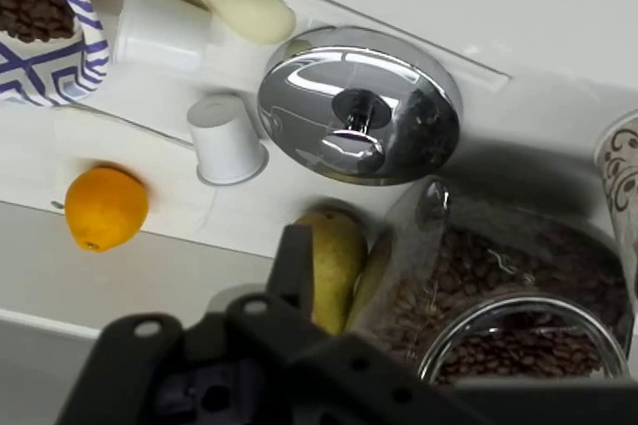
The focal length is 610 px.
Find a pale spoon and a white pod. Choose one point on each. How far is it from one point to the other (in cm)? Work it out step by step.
Pale spoon: at (252, 10), depth ≈ 33.5 cm
White pod: at (226, 139), depth ≈ 38.8 cm
Gap in the image plane ≈ 7.4 cm
Depth gap = 38.8 - 33.5 = 5.3 cm
Total distance = √(gap in the image plane² + depth gap²) = √(7.4² + 5.3²) = 9.1 cm
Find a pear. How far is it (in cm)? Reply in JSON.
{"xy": [335, 268], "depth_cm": 45.3}
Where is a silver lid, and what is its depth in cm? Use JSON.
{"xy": [359, 106], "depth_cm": 36.3}
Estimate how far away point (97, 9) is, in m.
0.349
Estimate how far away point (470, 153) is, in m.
0.407
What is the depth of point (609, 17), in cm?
30.9
